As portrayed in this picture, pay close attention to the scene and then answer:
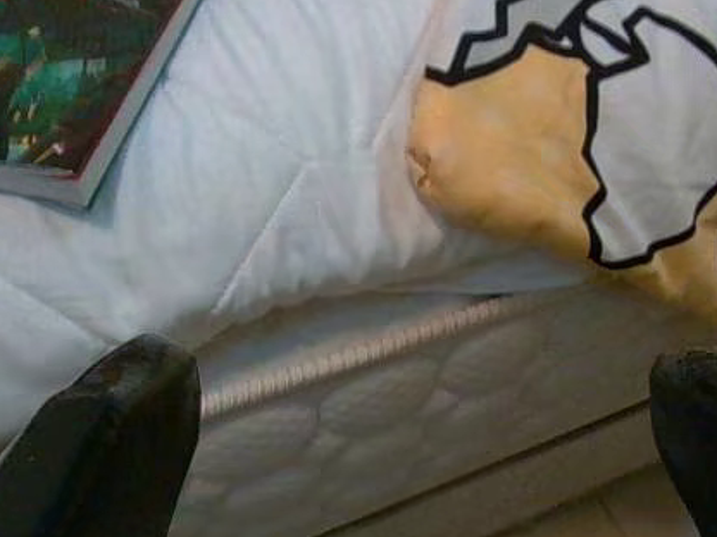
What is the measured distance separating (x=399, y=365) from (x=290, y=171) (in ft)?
0.404

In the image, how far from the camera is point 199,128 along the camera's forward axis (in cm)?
30.7

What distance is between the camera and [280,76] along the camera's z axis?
32.7 centimetres

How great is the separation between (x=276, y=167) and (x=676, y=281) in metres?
0.218

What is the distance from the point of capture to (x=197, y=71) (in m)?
0.320

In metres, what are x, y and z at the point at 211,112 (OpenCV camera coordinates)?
(-0.064, -0.068, 0.311)

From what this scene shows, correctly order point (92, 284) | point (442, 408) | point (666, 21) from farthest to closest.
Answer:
point (442, 408) > point (666, 21) > point (92, 284)

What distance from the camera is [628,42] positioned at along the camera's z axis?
0.331m

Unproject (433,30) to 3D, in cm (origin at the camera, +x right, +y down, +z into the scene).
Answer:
(3.6, -11.2, 33.7)

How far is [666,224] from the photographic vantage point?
34.4cm

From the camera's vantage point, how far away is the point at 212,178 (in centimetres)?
30.1

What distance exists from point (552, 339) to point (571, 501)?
47.5 cm

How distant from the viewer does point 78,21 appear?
0.323 metres

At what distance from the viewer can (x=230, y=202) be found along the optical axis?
11.85 inches

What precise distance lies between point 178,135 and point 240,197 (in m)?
0.037

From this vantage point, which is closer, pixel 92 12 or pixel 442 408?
pixel 92 12

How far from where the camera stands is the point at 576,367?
46.2cm

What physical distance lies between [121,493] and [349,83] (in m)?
0.281

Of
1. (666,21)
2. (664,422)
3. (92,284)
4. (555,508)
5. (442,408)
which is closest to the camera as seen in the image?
(664,422)

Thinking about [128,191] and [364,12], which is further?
[364,12]

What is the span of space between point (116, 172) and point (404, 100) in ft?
0.428

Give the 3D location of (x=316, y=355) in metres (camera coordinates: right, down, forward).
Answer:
(-0.020, 0.043, 0.341)

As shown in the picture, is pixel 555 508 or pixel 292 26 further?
pixel 555 508
